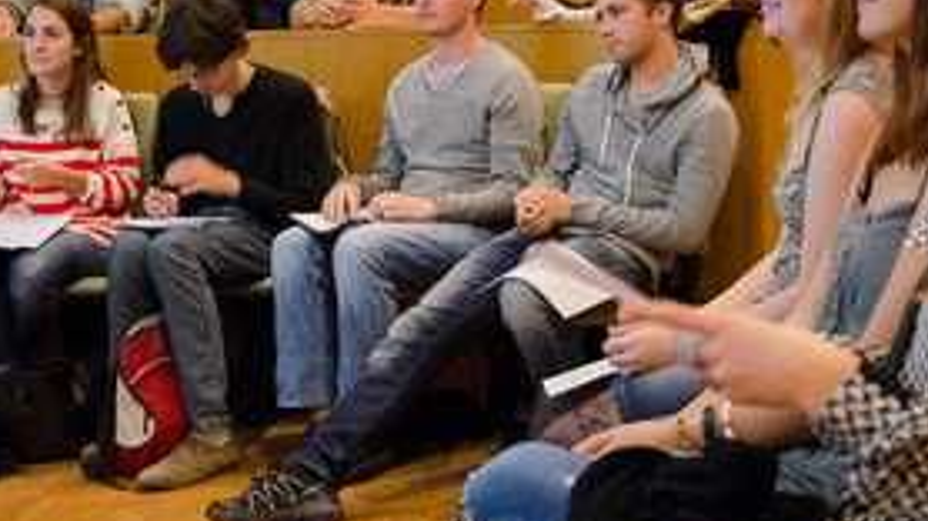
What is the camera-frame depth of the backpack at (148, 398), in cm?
344.1
